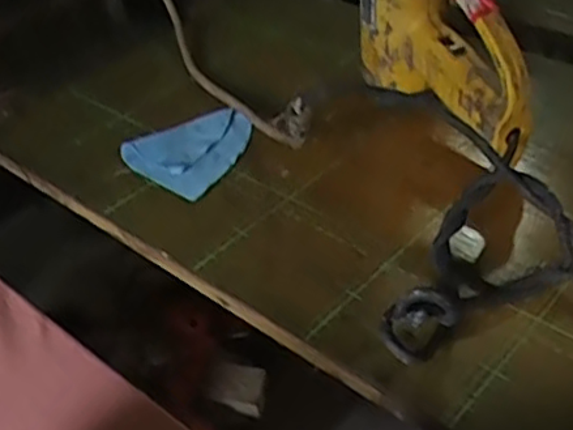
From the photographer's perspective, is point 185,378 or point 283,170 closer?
point 283,170

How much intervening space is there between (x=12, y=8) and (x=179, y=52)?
19.2cm

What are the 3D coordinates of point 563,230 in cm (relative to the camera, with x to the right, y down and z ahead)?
(17.1, 1.0, 45.6)

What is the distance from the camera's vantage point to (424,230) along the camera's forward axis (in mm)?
501

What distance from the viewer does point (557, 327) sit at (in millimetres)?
436

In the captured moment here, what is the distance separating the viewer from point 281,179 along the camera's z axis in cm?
57.9

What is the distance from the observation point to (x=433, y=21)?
58.4 cm

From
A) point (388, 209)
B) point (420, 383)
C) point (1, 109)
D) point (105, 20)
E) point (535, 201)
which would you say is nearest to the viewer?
point (420, 383)

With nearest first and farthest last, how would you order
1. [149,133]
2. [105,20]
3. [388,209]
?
[388,209]
[149,133]
[105,20]

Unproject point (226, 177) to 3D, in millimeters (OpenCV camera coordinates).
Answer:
(-47, -30, 586)

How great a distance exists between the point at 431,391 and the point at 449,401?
0.44 inches

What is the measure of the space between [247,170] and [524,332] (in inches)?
10.24

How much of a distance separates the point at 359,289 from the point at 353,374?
0.211 ft

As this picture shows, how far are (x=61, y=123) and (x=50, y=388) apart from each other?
0.302 metres

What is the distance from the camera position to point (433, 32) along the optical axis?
22.97 inches

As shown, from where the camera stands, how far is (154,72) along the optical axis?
2.386 feet

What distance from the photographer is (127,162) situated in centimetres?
61.0

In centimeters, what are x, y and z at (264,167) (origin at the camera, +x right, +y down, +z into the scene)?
(-1.8, -3.8, 59.6)

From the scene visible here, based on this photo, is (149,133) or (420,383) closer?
(420,383)

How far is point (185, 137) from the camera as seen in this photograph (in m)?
0.627

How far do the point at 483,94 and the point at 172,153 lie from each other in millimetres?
250

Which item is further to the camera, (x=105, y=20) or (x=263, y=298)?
(x=105, y=20)

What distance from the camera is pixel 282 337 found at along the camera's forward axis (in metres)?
0.462
